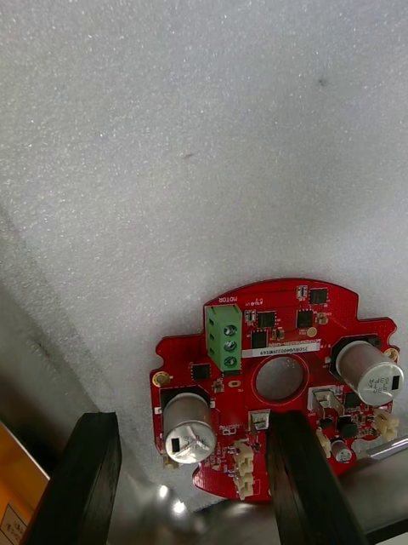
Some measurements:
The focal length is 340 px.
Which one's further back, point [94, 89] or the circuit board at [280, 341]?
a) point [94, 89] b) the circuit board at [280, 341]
b)
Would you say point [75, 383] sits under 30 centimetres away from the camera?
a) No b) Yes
b)
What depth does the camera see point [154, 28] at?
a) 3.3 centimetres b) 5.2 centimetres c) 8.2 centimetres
c)
